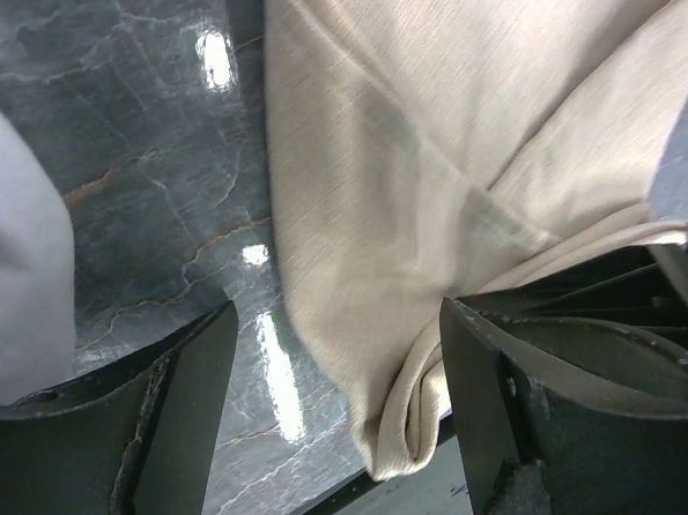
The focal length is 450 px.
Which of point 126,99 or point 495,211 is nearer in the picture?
point 126,99

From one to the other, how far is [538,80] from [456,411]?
0.137 metres

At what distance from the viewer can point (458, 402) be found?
129mm

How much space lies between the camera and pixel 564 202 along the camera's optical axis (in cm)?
22.6

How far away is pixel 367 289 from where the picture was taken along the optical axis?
177 millimetres

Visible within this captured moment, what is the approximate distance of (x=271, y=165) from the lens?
0.137m

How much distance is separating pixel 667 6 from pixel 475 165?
124 mm

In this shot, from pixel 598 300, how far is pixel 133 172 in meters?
0.156

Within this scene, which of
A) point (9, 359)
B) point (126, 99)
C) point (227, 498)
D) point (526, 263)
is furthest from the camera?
point (526, 263)

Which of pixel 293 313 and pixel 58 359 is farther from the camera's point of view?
pixel 293 313

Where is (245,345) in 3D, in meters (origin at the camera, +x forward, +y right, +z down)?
(0.163, -0.035, 0.032)

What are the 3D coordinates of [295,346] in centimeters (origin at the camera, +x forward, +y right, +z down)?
(17.6, -1.9, 3.5)

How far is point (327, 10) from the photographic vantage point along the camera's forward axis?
0.413ft

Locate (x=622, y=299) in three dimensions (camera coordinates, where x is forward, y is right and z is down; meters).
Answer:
(0.156, 0.096, 0.015)

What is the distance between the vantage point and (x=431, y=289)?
0.646ft

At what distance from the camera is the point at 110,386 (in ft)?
0.267

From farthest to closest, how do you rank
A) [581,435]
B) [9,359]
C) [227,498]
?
[227,498]
[9,359]
[581,435]

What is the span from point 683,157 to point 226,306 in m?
0.305

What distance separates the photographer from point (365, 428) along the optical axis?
0.192 metres

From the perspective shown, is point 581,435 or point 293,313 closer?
point 581,435

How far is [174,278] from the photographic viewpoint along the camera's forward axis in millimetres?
137

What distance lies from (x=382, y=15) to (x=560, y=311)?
0.390 feet

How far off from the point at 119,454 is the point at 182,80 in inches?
3.45
